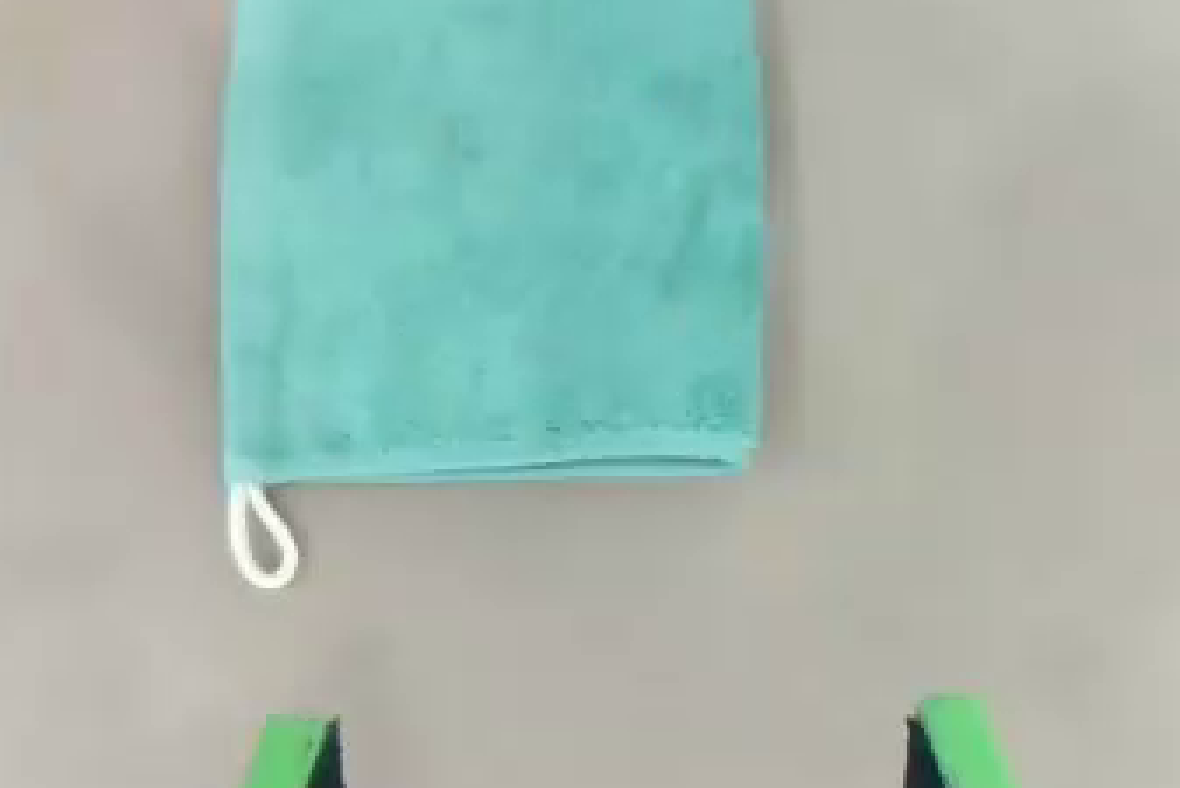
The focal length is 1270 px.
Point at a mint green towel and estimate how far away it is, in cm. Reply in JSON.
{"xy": [495, 201], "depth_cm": 39.7}
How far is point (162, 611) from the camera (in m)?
0.378
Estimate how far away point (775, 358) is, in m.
0.393
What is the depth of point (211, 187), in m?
0.405
